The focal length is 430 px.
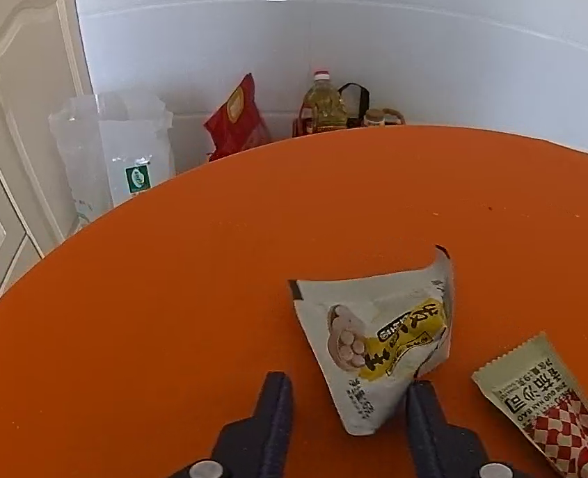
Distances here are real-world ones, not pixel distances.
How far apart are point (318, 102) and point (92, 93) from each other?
47.6cm

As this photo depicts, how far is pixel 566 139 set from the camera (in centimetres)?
91.2

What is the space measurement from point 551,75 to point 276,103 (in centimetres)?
59.7

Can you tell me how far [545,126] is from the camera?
0.888 meters

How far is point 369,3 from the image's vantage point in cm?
68.8

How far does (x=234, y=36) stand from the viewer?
0.741m

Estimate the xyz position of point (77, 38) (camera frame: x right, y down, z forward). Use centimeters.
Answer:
(-43.1, -39.1, 71.1)

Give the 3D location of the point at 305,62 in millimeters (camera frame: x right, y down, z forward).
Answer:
(17, -339, 792)

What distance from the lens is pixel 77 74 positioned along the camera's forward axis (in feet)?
2.529

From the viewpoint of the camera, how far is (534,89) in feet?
2.644

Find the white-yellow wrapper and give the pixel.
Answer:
[381,337]

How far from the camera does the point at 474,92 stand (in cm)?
83.0

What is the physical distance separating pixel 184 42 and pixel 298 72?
0.231 metres

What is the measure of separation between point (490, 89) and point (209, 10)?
0.587 metres

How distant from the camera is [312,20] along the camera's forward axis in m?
0.718
